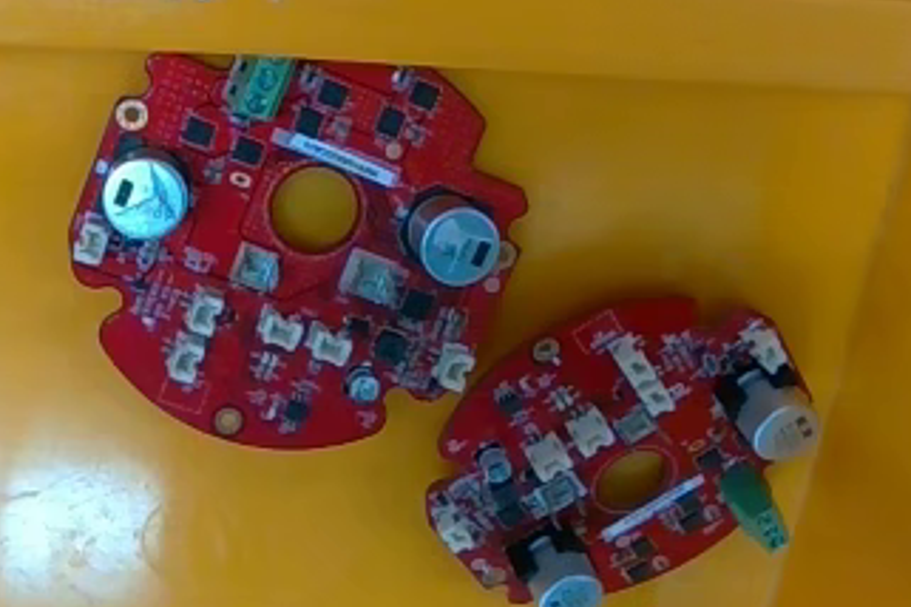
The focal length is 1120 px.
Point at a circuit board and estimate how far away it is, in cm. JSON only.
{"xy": [183, 199], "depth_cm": 21.9}
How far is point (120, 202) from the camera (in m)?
0.219
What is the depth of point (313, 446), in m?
0.247
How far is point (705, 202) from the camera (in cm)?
24.6
